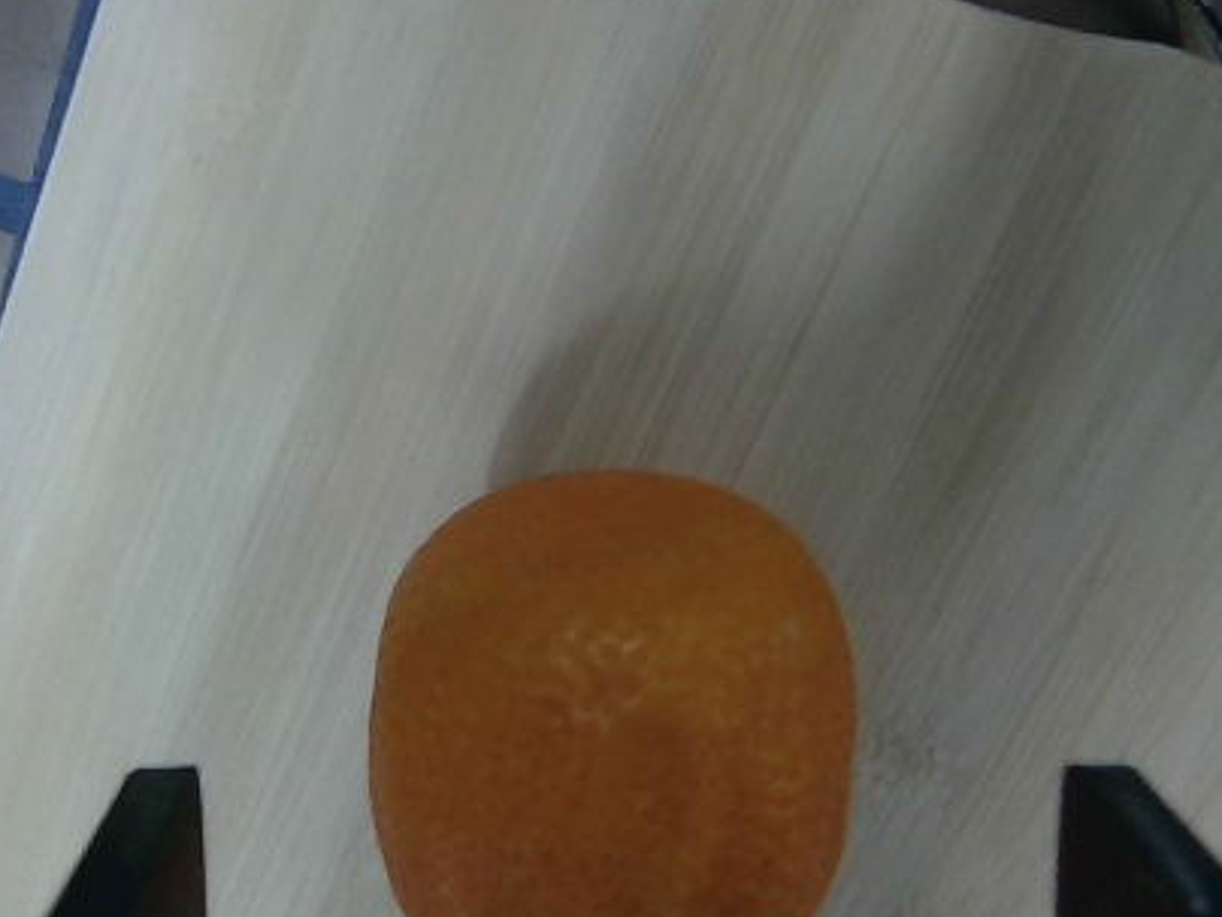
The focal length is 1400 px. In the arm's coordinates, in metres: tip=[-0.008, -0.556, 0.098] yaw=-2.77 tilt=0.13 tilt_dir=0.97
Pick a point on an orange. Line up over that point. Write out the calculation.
Orange: pixel (618, 733)
Spot straight below the gripper: (624, 730)
Offset right in the image ≈ 0.000 m
Offset up in the image ≈ -0.001 m
Image right, in the arm's axes = (cos(yaw), sin(yaw)) = (cos(-2.77), sin(-2.77)) = (-0.932, -0.363)
Image up, in the arm's axes = (-sin(yaw), cos(yaw)) = (0.363, -0.932)
Move = offset right × image right + offset up × image up = 0.000 × (-0.932, -0.363) + (-0.001) × (0.363, -0.932) = (0.000, 0.001) m
Goal = tip + move = (-0.008, -0.556) + (0.000, 0.001) = (-0.008, -0.555) m
Distance to move = √(0.000² + 0.001²) = 0.001 m
Lined up before moving (within 0.02 m)? 0.001 < 0.02, so yes
